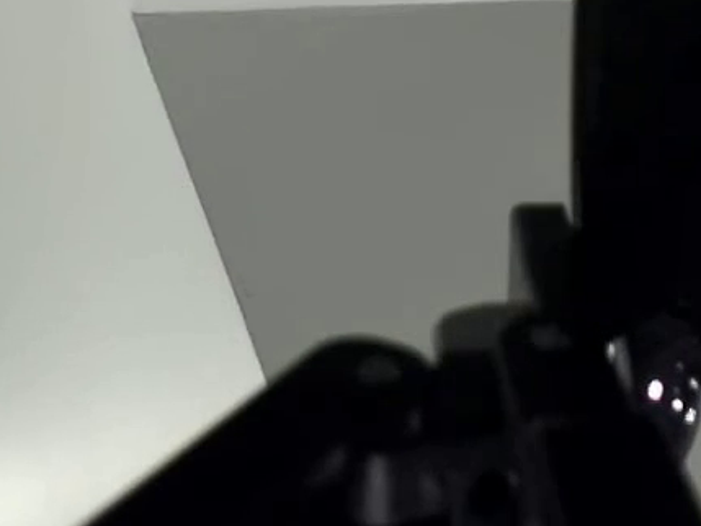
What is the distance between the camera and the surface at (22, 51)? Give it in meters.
0.739 m from the camera.
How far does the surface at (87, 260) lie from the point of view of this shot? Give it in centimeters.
Estimated at 70.4 cm.
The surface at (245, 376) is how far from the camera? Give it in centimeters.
I'd say 58.1 cm.
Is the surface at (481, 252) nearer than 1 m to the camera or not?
yes
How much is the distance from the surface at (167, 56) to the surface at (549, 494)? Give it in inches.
Looks like 21.7 in.
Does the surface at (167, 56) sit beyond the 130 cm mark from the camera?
no
